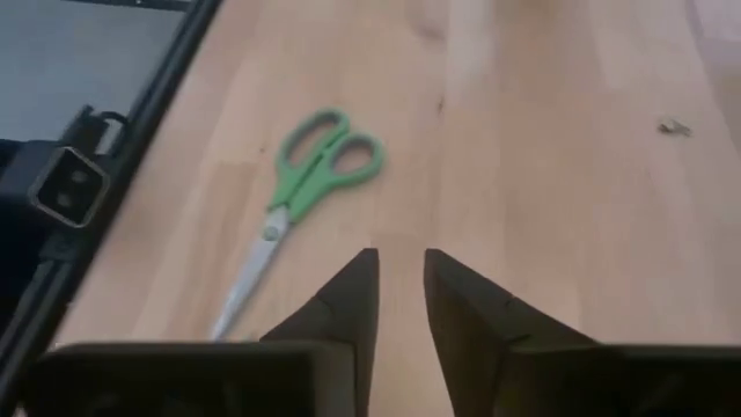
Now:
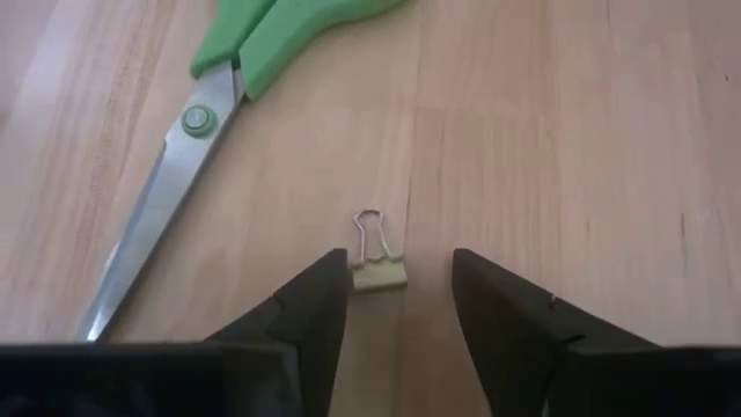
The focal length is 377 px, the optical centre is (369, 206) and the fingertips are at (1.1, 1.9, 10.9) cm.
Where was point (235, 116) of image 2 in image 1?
[287, 231]
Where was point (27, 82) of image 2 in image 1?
[184, 214]
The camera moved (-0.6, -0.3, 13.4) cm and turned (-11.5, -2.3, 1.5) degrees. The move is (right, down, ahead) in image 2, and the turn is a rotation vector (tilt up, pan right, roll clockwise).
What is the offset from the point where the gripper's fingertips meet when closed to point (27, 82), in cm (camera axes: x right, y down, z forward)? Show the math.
In image 1: (184, 214)
Lens distortion: small
With the camera's turn undone = (184, 214) rotated by (11.5, 2.3, -1.5) degrees = (199, 143)
Shift in x = 199 - 27 = 172 px
Pixels from centre = 199 - 369 = -170 px
Depth = (focal length * move right - pixels from centre * move ahead) / shift = (377 * (-0.6) - (-170) * 13.4) / 172 = (-226.2 - (-2278)) / 172 = 2051.8 / 172 = 11.9 cm
Right of the camera = (x - centre x) * depth / focal length = (27 - 369) * 11.9 / 377 = -10.8 cm
Down from the camera = (y - centre y) * depth / focal length = (82 - 206) * 11.9 / 377 = -3.9 cm
Offset = (right, down, depth) - fingertips = (-10.8, -3.9, 11.9) - (1.1, 1.9, 10.9) = (-11.9, -5.8, 1.0) cm
Between the fingers? no
